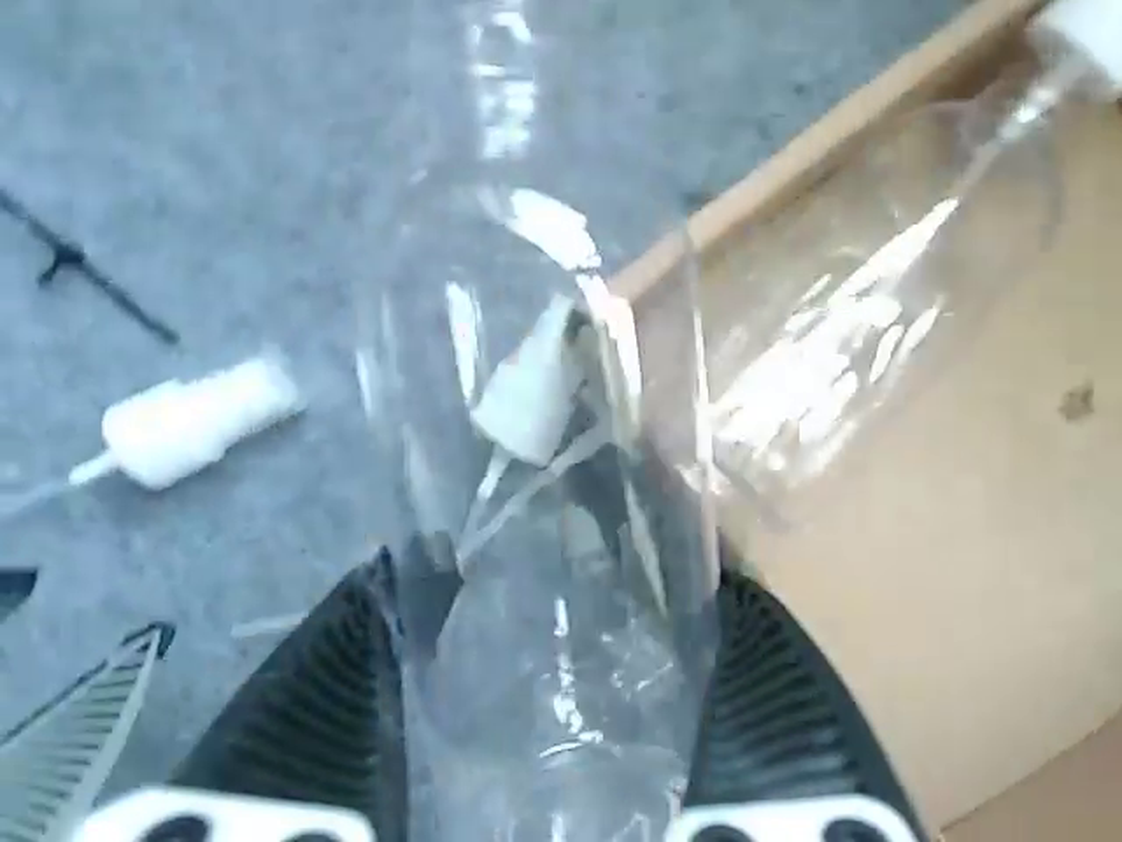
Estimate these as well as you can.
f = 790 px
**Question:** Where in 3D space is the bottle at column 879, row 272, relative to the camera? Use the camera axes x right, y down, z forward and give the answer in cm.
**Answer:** [7.4, -3.7, 19.8]

